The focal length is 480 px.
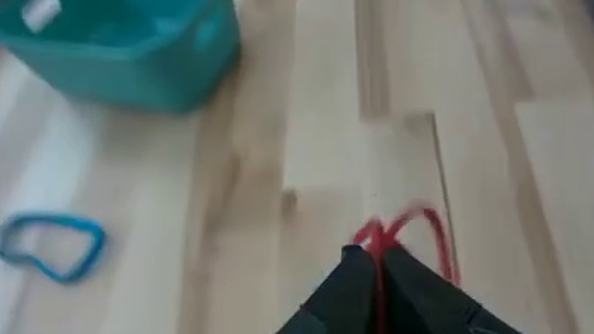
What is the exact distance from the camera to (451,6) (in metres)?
0.33

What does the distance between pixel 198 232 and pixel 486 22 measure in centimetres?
22.3

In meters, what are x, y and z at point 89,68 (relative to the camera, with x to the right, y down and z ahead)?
(-0.124, -0.059, 0.299)

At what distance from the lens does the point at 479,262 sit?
0.21m

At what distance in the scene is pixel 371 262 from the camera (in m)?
0.10

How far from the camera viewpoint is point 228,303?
0.23 m

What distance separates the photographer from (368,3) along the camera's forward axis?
0.35m

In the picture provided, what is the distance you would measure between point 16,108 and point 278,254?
25.1 centimetres

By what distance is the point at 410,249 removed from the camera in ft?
0.74

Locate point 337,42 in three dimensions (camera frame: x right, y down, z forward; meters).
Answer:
(0.028, -0.085, 0.330)

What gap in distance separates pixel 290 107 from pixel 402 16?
0.346 ft

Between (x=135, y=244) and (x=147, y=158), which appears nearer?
(x=135, y=244)

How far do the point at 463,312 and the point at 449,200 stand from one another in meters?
0.17

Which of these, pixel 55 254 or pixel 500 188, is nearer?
pixel 500 188

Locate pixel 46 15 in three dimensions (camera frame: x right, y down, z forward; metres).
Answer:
(-0.182, -0.110, 0.367)

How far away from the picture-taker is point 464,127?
26.0 cm

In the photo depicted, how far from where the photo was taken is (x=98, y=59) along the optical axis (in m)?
0.28

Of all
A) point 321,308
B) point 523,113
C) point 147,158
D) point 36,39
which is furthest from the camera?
point 36,39

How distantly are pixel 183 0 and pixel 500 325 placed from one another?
1.141 ft

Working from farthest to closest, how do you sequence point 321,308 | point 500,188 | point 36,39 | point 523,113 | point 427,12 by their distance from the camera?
point 36,39, point 427,12, point 523,113, point 500,188, point 321,308

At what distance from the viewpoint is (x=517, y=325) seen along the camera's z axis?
191mm

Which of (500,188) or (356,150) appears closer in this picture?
(500,188)

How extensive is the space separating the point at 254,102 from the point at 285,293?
134 millimetres
